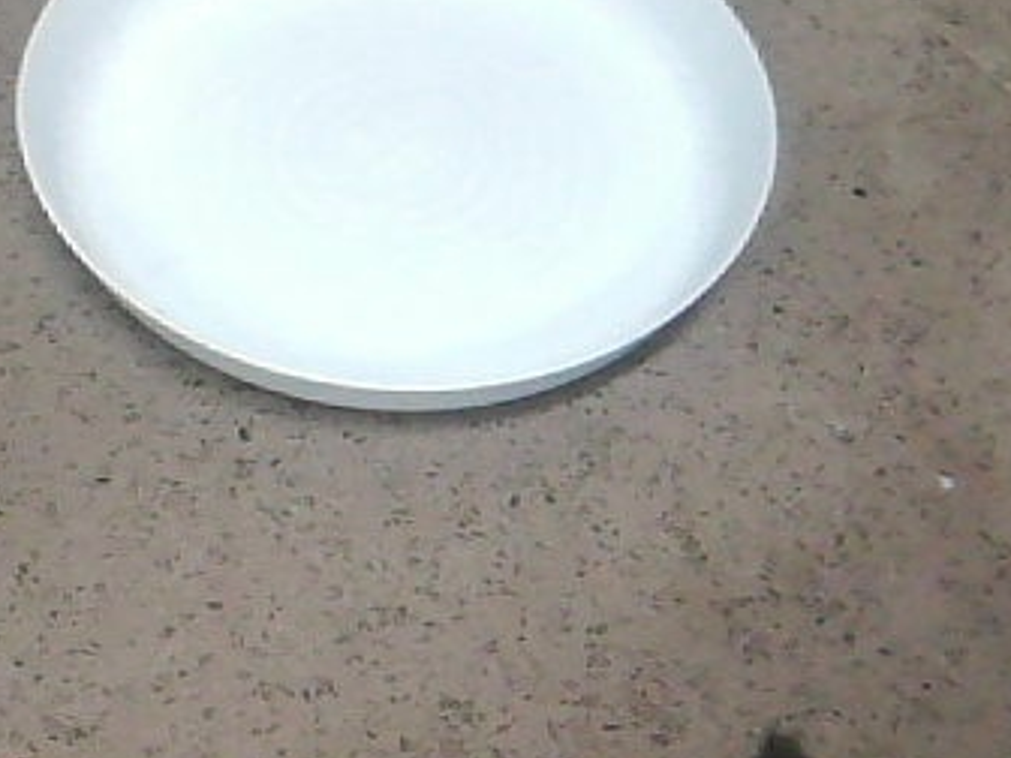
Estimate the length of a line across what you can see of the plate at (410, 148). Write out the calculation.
Actual size ≈ 17.9 cm
Opposite edges: (22, 147), (774, 147)
Apparent size = 774 - 22 = 752 px
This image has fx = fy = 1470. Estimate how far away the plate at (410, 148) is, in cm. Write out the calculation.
Distance from the camera = focal length * actual size / apparent size = 1470 * 17.9 / 752 = 35.0 cm
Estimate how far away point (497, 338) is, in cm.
34.0
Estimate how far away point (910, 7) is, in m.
0.41
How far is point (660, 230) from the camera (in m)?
0.36
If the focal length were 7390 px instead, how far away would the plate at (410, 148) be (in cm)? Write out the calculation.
Distance from the camera = focal length * actual size / apparent size = 7390 * 17.9 / 752 = 175.9 cm
